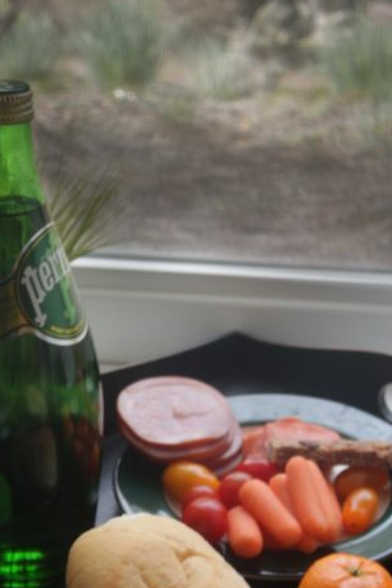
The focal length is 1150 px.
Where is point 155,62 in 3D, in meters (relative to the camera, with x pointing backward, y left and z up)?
(-1.12, 0.04, 0.22)

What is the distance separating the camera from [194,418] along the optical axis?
38.6 inches

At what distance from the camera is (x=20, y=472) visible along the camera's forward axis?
83 cm

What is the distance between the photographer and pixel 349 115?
3.68 ft

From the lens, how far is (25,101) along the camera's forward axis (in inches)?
30.5

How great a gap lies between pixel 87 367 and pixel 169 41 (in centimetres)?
38

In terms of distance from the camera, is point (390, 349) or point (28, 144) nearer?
point (28, 144)

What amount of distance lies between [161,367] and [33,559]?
0.29 meters

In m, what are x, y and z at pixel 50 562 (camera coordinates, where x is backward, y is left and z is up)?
(-0.85, 0.11, -0.20)

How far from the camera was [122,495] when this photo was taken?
3.02 feet

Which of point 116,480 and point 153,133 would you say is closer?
point 116,480

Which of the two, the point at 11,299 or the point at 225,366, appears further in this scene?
the point at 225,366

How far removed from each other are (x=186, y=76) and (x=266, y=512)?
0.46 meters

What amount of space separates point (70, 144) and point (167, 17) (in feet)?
0.51

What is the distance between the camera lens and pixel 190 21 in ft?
3.61

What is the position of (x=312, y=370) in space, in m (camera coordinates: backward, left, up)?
(-1.11, -0.11, -0.07)

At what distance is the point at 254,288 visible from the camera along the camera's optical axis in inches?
46.1

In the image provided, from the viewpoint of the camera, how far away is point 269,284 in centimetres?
117

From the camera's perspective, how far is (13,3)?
111cm

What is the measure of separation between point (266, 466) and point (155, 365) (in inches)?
7.5

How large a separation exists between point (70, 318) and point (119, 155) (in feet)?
1.12
